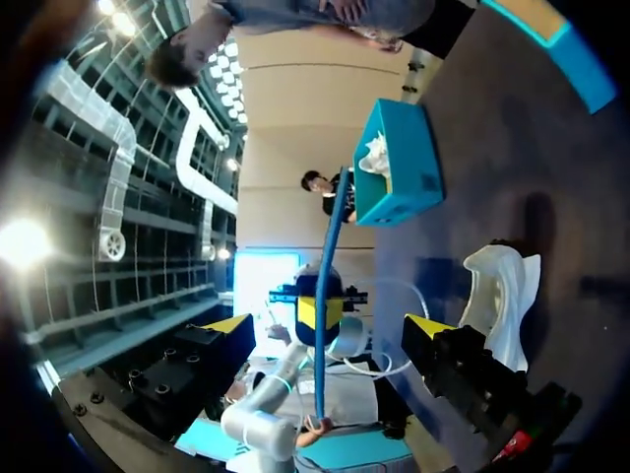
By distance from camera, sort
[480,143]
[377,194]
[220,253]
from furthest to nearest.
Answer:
[220,253] → [377,194] → [480,143]

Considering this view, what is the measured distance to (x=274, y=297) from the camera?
28.0 centimetres

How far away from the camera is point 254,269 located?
187.4cm

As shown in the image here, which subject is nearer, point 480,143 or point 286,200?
point 480,143

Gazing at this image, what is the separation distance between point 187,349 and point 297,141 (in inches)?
93.55

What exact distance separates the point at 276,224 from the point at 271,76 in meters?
1.571

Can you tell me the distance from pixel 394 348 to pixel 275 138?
7.462 feet

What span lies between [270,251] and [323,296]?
1902mm

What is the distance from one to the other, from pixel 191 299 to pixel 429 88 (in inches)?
267.95

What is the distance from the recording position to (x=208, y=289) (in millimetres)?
5723

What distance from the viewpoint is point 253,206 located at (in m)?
2.039

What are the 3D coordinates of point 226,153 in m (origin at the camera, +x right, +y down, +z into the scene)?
(-3.080, -2.690, 5.318)

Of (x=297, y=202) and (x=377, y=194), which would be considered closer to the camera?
(x=377, y=194)

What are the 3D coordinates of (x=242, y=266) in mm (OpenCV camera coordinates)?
(-826, 232, 1861)

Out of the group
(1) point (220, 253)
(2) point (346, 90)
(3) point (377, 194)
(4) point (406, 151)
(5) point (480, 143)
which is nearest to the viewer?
(5) point (480, 143)

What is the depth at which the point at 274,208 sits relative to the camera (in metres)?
2.058

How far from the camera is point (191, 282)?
514.3 cm

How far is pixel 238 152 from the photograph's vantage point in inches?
211.46

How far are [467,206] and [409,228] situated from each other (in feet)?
0.934

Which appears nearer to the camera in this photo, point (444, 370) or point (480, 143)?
point (444, 370)

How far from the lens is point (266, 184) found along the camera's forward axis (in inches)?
81.02

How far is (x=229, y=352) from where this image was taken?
0.073m

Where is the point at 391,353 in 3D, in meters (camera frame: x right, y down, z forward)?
(0.251, 0.446, 0.724)
